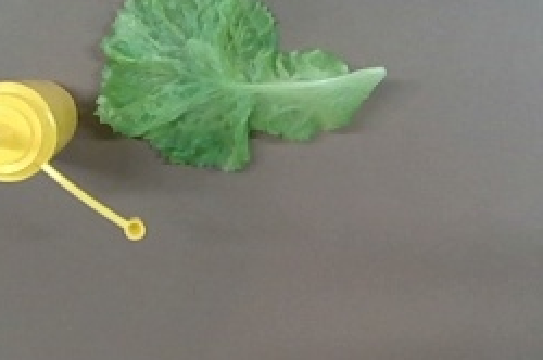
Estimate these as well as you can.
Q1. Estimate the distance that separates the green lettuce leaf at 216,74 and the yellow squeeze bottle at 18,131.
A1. As the crow flies, the green lettuce leaf at 216,74 to the yellow squeeze bottle at 18,131 is 6.5 in.

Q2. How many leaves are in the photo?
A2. One

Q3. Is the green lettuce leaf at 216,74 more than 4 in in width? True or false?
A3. True.

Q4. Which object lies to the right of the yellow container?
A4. A green lettuce leaf

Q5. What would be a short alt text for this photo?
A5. Lettuce leaf and yellow bottle on a grey-brown surface

